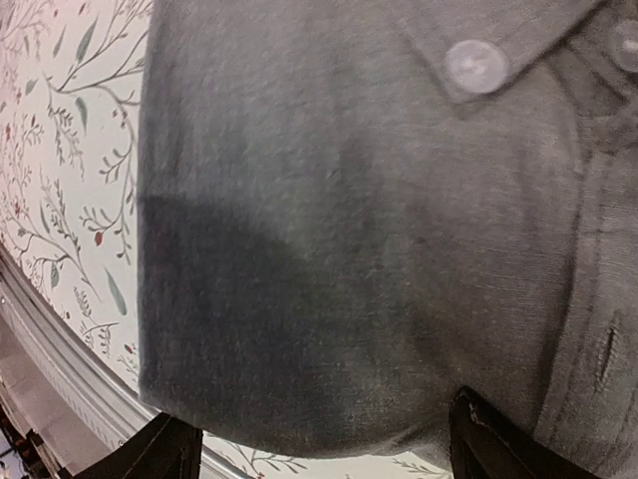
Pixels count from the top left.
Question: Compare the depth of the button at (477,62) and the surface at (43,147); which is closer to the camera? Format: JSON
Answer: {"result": "button at (477,62)"}

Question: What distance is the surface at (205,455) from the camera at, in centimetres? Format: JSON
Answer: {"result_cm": 8.0}

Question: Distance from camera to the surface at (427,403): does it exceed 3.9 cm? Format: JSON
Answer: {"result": true}

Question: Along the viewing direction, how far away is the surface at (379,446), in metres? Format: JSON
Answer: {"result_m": 0.101}

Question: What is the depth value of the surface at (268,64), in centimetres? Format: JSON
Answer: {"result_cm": 10.1}

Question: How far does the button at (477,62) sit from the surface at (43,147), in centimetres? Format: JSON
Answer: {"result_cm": 26.8}

